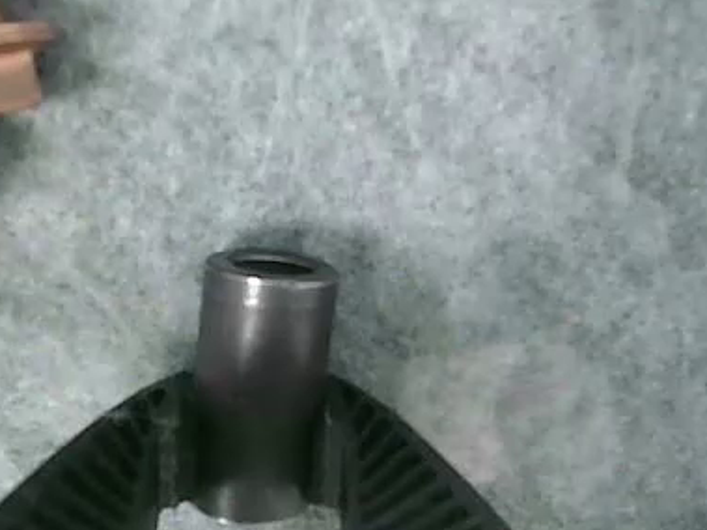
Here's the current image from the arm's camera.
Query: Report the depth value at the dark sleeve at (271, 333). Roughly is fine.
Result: 4 inches
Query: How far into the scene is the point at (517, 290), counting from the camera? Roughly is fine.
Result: 5 inches
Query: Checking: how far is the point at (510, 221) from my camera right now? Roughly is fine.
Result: 5 inches
